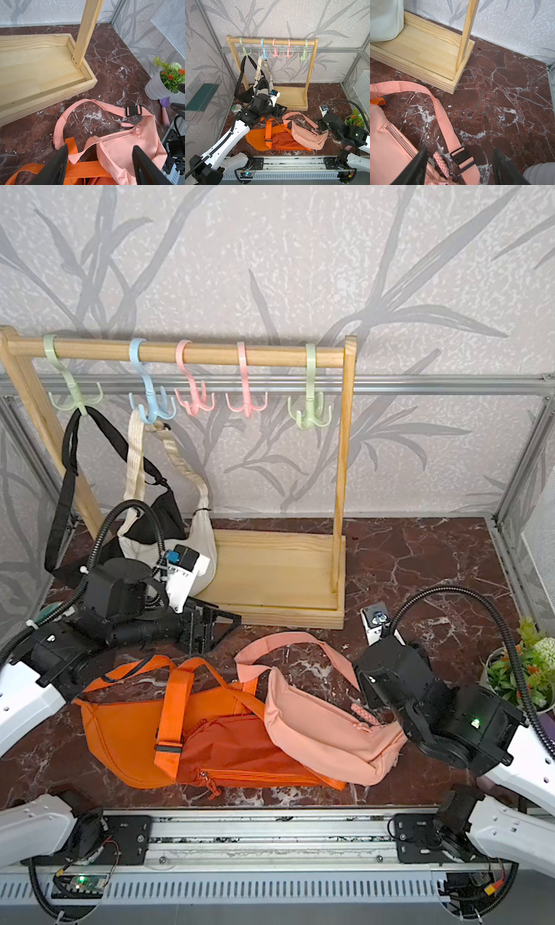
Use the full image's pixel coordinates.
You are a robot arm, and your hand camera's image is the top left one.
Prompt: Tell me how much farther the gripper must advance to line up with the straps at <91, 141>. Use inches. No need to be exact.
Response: roughly 4 inches

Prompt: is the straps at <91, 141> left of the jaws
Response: yes

